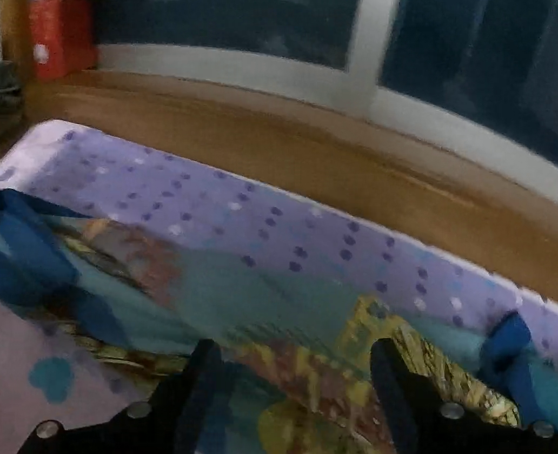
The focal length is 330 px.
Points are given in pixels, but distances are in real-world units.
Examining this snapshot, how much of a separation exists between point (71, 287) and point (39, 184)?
0.777 ft

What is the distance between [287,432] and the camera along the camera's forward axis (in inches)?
7.41

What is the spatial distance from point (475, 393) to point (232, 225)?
0.27 m

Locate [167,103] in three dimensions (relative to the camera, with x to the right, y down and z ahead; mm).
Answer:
(-157, -176, 431)

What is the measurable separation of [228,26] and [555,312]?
587mm

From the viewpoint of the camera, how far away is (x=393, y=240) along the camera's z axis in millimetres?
357

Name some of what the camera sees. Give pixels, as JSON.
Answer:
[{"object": "patterned garment", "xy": [323, 377]}]

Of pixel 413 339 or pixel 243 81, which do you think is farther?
pixel 243 81

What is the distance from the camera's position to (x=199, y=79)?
1.643ft

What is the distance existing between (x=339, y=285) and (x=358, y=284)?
0.095 ft

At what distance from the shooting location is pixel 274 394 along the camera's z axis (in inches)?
8.26

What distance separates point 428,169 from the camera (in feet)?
1.16

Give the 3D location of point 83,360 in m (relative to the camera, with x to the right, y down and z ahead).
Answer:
(-0.154, 0.099, 0.213)

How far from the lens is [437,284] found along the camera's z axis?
31.5 cm

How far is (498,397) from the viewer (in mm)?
165

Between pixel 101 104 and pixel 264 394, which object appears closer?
pixel 264 394

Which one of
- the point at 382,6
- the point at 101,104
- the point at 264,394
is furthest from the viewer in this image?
the point at 101,104

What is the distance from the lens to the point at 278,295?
0.907ft
